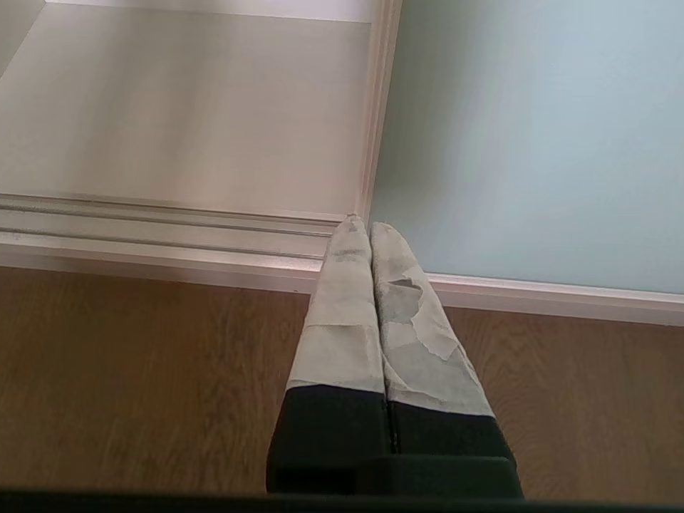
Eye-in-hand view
(1) The track at (114, 220) — depth?
Solution: 0.702 meters
(2) Give a pixel on the floor, and its distance along the optical axis in m.
Solution: (44, 370), 0.661 meters
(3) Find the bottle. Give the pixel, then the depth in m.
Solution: Bottle not visible
(4) Any idea how far pixel (23, 159) is from pixel (108, 318)?
Solution: 0.311 meters
